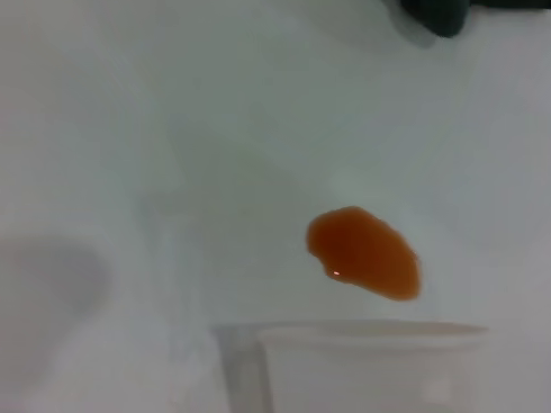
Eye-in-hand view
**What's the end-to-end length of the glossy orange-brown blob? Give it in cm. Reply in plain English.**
I'd say 4.8 cm.

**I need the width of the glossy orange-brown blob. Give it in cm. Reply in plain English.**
I'd say 2.9 cm.

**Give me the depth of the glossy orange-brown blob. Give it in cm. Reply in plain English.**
The depth is 26.9 cm.

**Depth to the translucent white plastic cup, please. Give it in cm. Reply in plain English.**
I'd estimate 25.5 cm.

